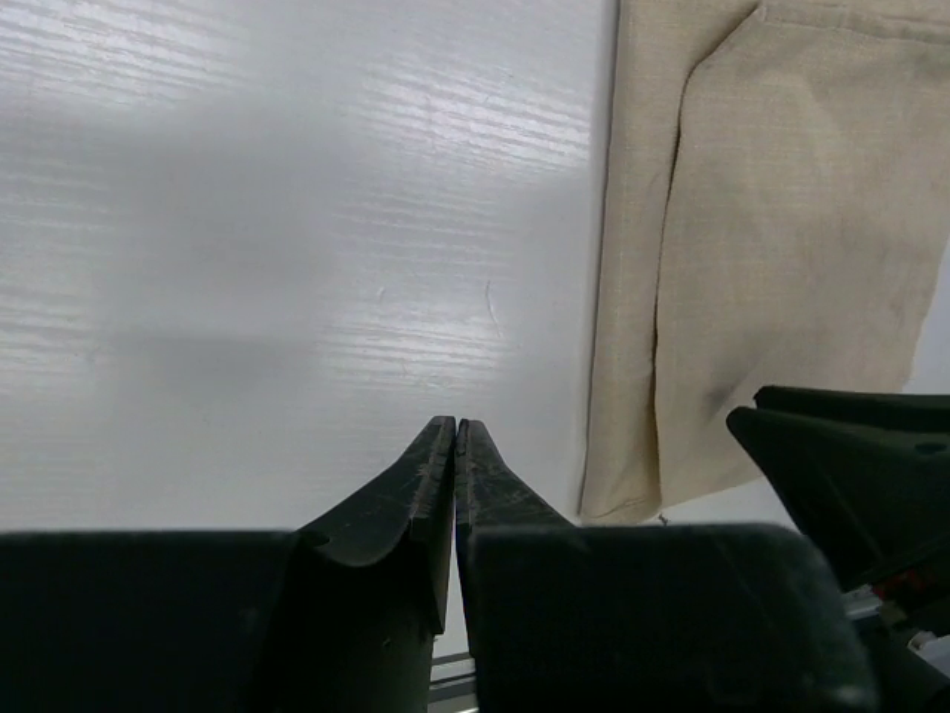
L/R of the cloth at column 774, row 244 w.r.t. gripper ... right
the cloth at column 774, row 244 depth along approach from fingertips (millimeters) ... 139
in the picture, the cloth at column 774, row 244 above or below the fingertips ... above
